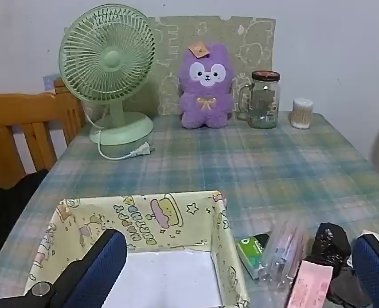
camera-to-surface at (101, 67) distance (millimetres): 516
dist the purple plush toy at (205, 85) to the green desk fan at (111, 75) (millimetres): 242
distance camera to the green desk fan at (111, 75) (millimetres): 533
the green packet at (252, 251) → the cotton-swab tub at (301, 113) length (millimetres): 471
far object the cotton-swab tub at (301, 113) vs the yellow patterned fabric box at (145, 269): cotton-swab tub
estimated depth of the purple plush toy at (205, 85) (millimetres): 663
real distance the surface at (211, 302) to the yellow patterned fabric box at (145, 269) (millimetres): 93
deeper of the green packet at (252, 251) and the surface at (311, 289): green packet at (252, 251)
